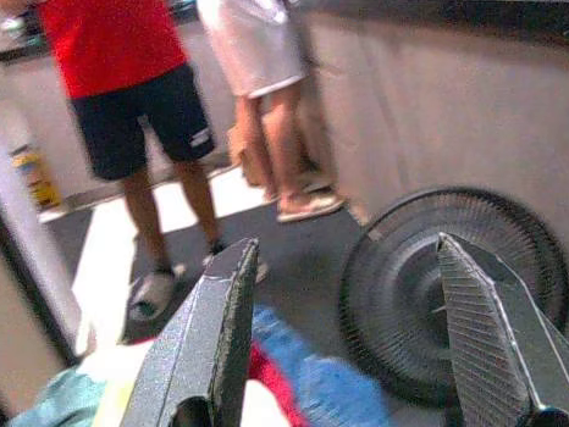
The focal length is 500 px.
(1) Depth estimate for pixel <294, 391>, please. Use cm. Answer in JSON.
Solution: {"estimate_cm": 45.1}
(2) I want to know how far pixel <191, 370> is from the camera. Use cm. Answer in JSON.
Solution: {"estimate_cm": 7.3}
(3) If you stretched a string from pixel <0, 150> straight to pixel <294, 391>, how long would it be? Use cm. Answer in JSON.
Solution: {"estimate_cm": 105.7}
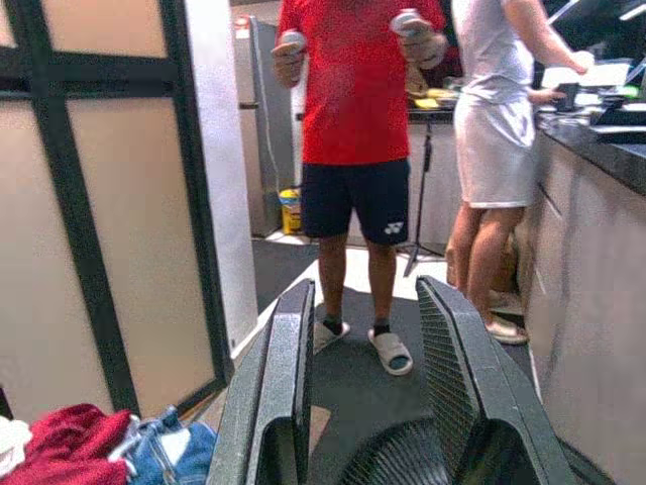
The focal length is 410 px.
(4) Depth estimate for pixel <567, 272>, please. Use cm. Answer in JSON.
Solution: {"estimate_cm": 104.4}
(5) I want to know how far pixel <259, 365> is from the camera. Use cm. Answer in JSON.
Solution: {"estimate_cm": 7.8}
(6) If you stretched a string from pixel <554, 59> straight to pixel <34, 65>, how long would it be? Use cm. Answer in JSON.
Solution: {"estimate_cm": 136.0}
